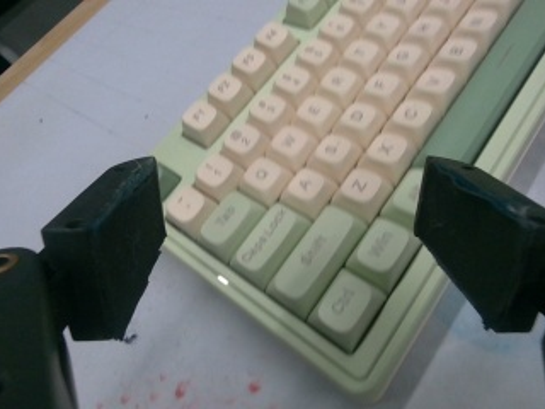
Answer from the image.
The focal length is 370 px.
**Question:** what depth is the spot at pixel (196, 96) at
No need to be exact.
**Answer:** It's 24 cm away.

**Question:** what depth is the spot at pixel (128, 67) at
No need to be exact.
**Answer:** It's 29 cm away.

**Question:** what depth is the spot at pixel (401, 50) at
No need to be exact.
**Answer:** It's 16 cm away.

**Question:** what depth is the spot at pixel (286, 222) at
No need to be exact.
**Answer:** It's 14 cm away.

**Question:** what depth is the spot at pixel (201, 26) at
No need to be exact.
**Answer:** It's 28 cm away.

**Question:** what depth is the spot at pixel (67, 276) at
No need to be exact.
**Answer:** It's 7 cm away.

